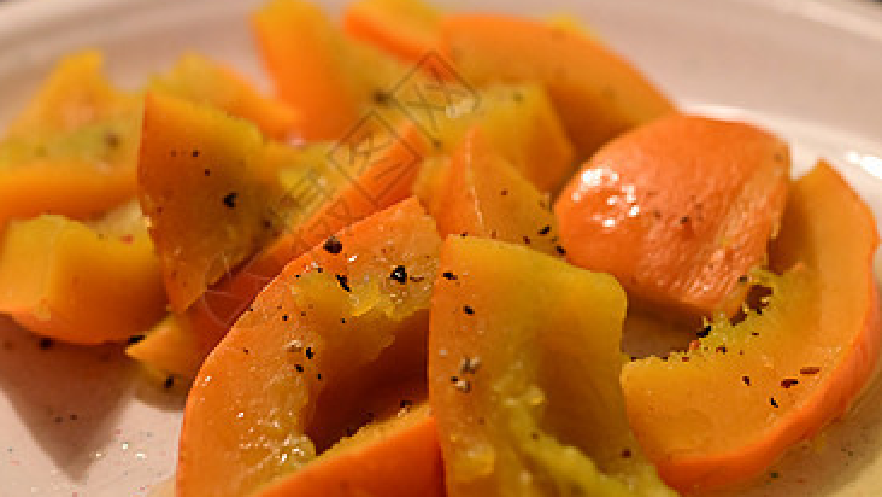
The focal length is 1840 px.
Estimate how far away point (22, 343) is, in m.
0.367
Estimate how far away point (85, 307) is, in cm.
35.1
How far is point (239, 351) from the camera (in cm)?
31.8
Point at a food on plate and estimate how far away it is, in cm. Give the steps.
Location: (769, 351)
Edges: (671, 483), (871, 213)
Size in the image = sqrt((871 - 671)^2 + (483 - 213)^2) = 336 px
Actual size ≈ 6.0 cm
Depth = focal length * actual size / size in the image = 1840 * 6.0 / 336 = 32.9 cm
